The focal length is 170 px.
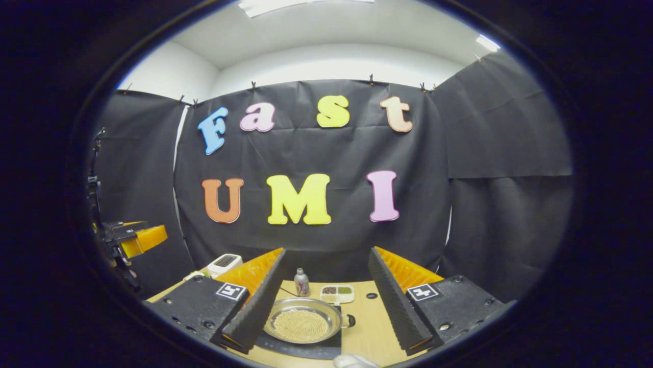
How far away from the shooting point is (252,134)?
918 mm

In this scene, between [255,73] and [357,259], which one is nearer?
[357,259]

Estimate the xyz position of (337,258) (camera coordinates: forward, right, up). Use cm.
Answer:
(83.3, 5.1, -44.0)

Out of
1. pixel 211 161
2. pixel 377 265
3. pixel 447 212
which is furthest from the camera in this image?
pixel 211 161

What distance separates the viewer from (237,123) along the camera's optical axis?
93.4cm

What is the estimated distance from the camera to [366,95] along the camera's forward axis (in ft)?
3.066

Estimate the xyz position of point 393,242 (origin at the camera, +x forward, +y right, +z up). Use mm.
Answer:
(816, 359, -342)

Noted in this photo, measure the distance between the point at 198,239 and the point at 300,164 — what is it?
97.3 cm

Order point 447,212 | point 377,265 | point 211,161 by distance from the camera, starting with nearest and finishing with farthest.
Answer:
point 377,265
point 447,212
point 211,161

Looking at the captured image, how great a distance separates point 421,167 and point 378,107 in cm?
51.2

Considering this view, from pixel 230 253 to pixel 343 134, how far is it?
110.8cm

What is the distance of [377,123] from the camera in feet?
2.928

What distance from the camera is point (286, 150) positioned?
0.904 m

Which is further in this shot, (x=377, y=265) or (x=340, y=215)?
(x=340, y=215)

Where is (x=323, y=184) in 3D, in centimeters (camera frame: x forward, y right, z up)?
(88.3, -2.7, 2.3)

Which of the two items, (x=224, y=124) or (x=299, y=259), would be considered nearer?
(x=299, y=259)

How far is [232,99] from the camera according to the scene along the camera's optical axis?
96.0cm

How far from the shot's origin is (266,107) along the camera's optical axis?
939 millimetres

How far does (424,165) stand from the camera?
33.08 inches

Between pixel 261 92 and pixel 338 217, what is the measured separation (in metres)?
1.135

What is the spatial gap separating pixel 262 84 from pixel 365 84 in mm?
811

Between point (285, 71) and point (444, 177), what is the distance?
4.939 feet

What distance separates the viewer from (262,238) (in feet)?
2.805
